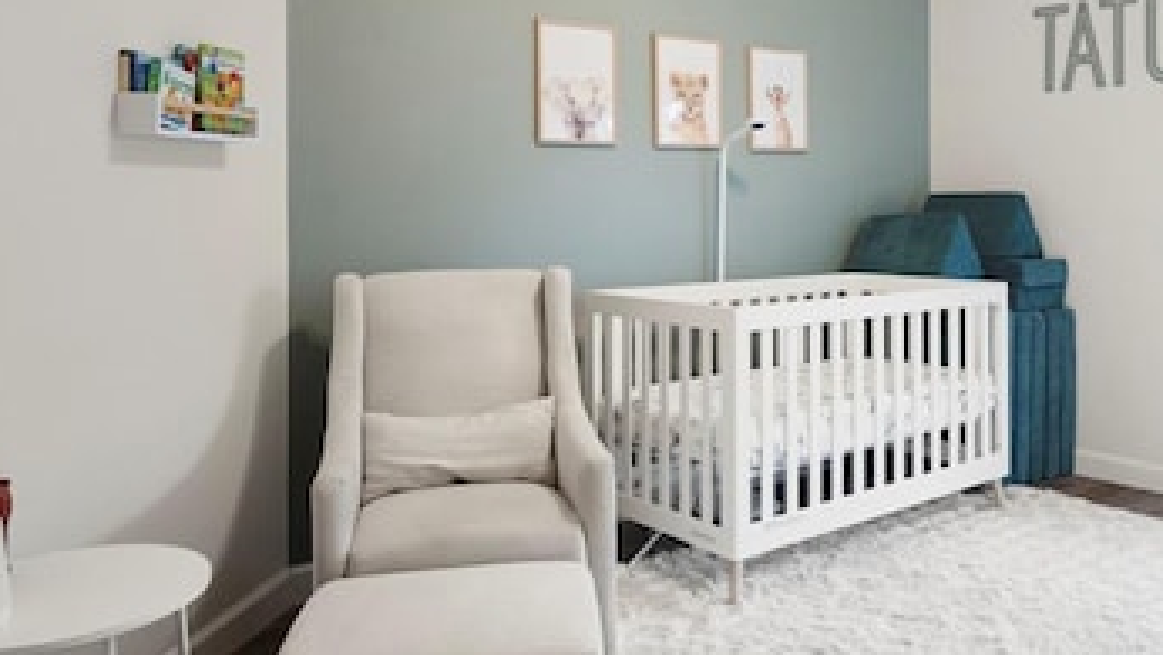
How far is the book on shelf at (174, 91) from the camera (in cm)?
211.1
